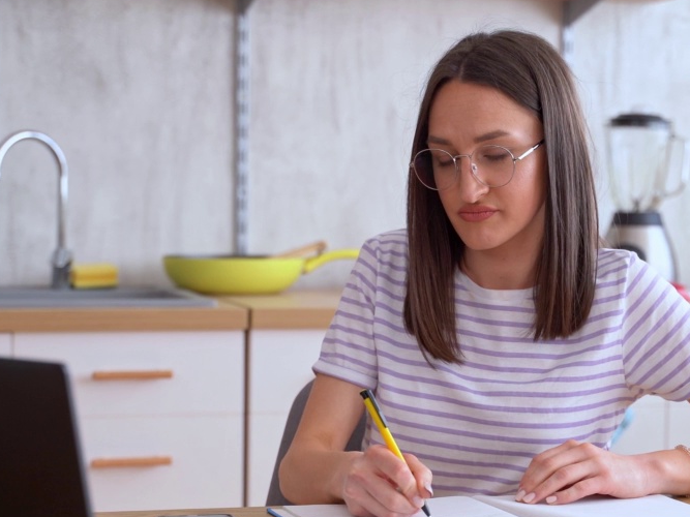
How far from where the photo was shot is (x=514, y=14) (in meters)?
3.43

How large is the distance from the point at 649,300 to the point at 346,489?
0.55 meters

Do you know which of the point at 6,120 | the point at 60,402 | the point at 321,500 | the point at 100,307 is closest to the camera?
the point at 60,402

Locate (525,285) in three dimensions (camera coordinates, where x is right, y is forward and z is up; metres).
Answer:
(0.24, 1.70, -0.04)

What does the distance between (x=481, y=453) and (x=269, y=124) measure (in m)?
1.81

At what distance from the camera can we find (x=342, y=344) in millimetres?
1675

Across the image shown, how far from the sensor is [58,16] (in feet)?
10.3

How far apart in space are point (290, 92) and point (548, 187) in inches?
68.0

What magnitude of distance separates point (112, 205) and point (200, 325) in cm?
69

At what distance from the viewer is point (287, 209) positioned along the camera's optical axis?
10.9ft

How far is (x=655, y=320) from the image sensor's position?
1618 mm

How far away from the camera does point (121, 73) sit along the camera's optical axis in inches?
126

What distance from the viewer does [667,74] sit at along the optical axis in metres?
3.52

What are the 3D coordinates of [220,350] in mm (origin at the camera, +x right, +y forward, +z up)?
(-255, 2661, -189)

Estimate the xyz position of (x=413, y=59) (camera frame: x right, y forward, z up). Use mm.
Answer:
(177, 3374, 517)

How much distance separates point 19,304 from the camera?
8.69 ft

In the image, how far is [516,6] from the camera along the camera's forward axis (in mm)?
3436

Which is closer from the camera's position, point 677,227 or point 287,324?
point 287,324

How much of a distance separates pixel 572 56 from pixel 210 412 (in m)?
1.48

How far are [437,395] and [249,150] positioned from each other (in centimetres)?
174

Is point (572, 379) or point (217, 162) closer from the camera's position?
point (572, 379)

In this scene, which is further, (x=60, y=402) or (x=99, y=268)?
(x=99, y=268)

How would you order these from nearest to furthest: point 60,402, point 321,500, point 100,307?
point 60,402
point 321,500
point 100,307
